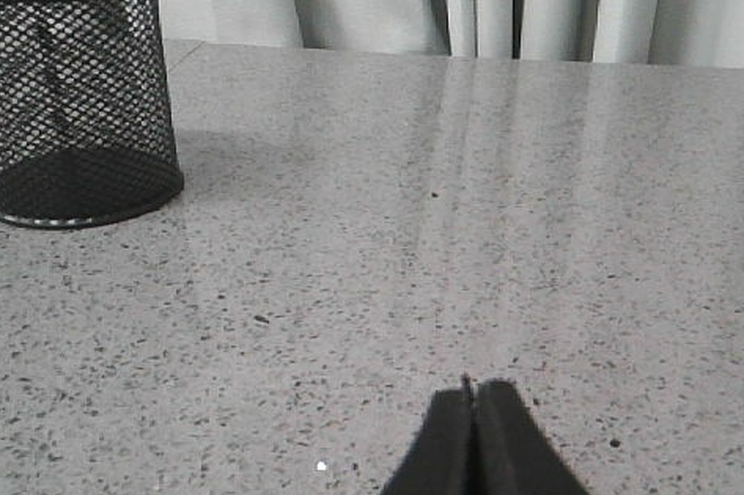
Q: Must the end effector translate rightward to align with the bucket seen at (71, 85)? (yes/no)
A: No
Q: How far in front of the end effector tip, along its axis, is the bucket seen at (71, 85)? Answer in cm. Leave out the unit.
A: 19.9
